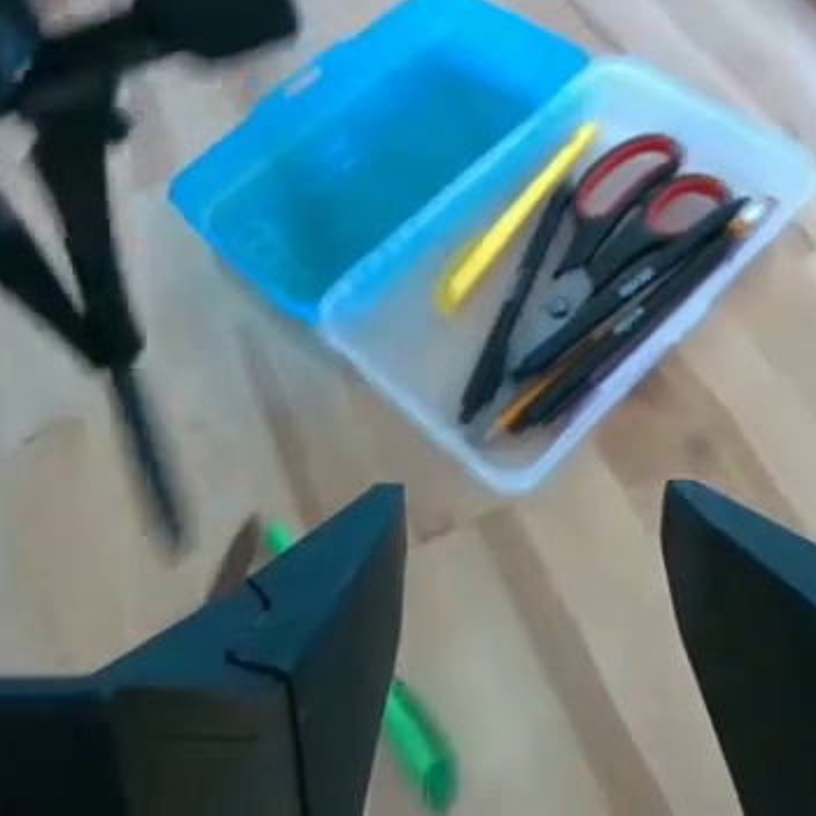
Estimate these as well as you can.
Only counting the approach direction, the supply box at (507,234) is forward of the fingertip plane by 29 centimetres.
